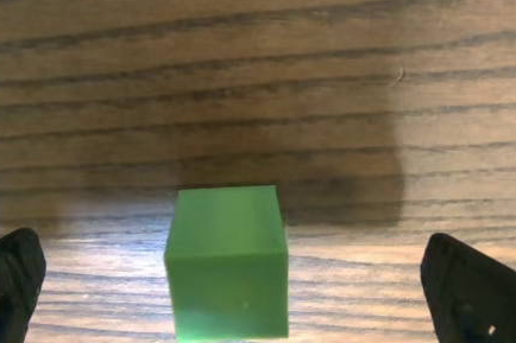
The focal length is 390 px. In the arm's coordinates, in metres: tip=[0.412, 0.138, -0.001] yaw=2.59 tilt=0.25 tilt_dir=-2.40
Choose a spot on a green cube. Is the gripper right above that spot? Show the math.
Green cube: pixel (226, 260)
Spot straight below the gripper: (234, 248)
Gap right in the image ≈ -0.002 m
Gap up in the image ≈ 0.007 m (measured in the arm's xy plane; from this camera angle, the point appears below the landing spot)
Image right, in the arm's axes = (cos(yaw), sin(yaw)) = (cos(2.59), sin(2.59)) = (-0.852, 0.524)
Image up, in the arm's axes = (-sin(yaw), cos(yaw)) = (-0.524, -0.852)
Move = gap right × image right + gap up × image up = -0.002 × (-0.852, 0.524) + 0.007 × (-0.524, -0.852) = (-0.002, -0.007) m
Target = tip + move = (0.412, 0.138) + (-0.002, -0.007) = (0.410, 0.131) m
Distance to move = √((-0.002)² + (-0.007)²) = 0.007 m
Lined up (within 0.02 m)? 0.007 < 0.02, so yes
